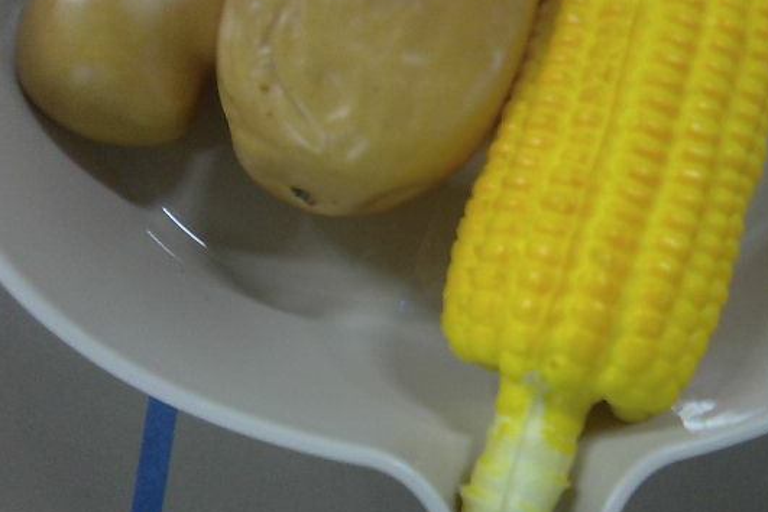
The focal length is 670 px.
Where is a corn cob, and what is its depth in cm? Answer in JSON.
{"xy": [596, 250], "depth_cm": 12.1}
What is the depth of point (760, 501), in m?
0.21
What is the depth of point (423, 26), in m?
0.13
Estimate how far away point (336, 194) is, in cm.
13.7
